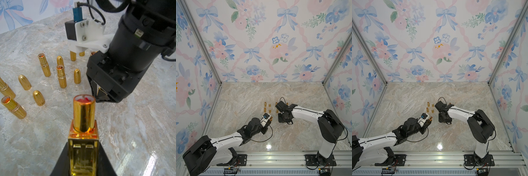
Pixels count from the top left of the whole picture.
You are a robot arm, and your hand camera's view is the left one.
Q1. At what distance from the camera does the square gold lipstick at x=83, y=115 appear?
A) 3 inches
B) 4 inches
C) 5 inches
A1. A

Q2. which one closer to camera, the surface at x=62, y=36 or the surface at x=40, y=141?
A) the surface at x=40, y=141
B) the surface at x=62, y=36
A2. A

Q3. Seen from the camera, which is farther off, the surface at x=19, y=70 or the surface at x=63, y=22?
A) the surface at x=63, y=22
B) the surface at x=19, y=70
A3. A

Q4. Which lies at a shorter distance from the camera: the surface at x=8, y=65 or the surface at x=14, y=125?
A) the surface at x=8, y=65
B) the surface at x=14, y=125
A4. B

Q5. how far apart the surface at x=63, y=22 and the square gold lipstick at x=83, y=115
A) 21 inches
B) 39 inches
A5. A

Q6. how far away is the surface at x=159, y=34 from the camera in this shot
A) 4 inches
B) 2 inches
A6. A

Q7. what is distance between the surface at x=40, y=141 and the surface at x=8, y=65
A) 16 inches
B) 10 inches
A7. B

